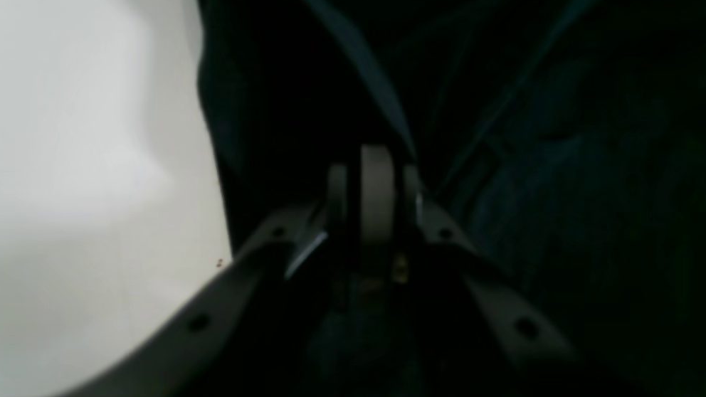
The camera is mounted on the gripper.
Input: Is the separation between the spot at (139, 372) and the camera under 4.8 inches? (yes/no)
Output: yes
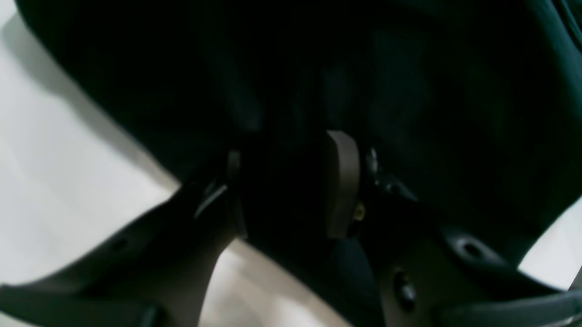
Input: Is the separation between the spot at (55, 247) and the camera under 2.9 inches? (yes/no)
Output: no
